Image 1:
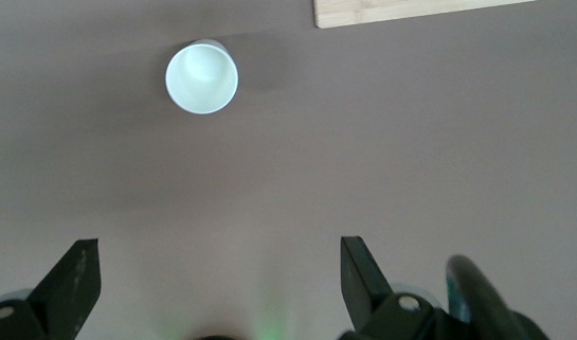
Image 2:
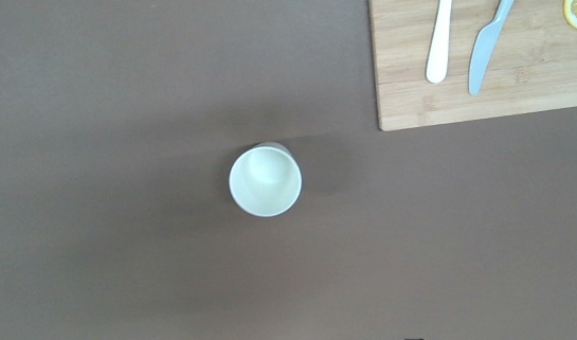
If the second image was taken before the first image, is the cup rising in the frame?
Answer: yes
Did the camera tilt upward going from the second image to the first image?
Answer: no
